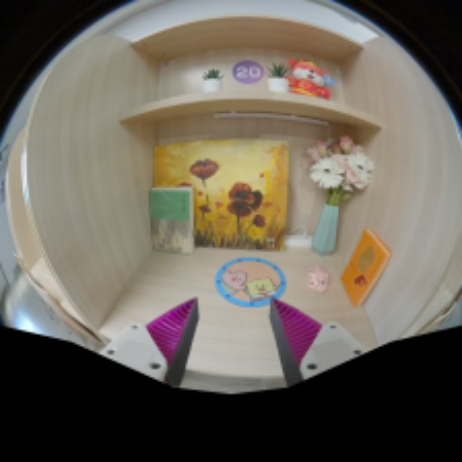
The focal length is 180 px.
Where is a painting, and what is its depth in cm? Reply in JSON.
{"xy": [223, 190], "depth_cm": 62.2}
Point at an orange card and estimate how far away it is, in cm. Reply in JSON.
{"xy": [366, 265], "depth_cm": 37.9}
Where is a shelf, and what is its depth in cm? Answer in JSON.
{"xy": [248, 100], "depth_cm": 34.2}
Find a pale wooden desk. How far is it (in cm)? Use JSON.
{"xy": [124, 300], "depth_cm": 44.6}
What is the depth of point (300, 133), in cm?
55.0
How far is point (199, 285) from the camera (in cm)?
52.2
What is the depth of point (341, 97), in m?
0.445
